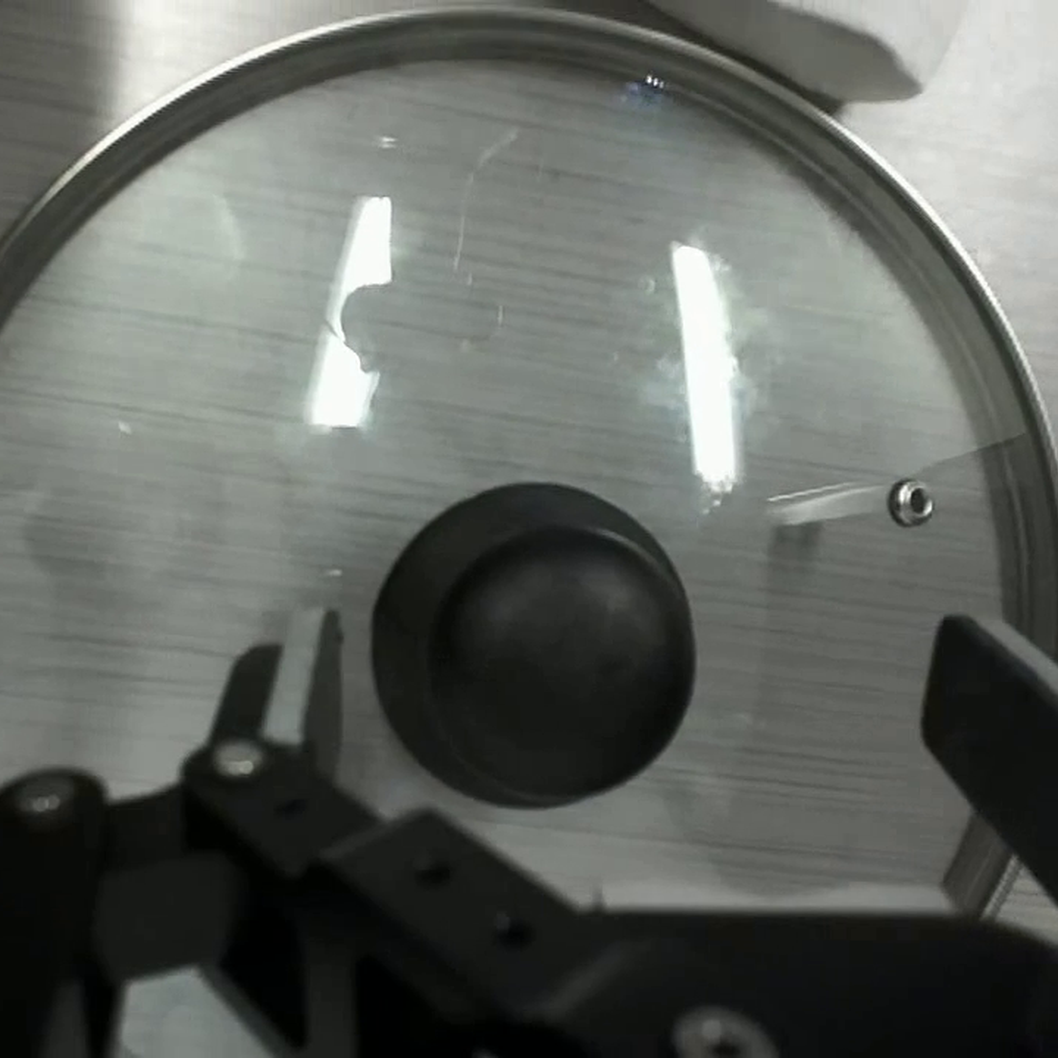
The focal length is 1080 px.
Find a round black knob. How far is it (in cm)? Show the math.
Location: (534, 622)
Edge pixels: (375, 671), (690, 618)
Size in the image = sqrt((690 - 375)^2 + (671 - 618)^2) = 319 px
Actual size: about 5.8 cm
Depth = focal length * actual size / size in the image = 1080 * 5.8 / 319 = 19.6 cm
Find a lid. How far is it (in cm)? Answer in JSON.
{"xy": [481, 347], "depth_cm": 22.4}
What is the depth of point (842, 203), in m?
0.23
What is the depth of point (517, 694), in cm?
17.9
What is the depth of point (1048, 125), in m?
0.23
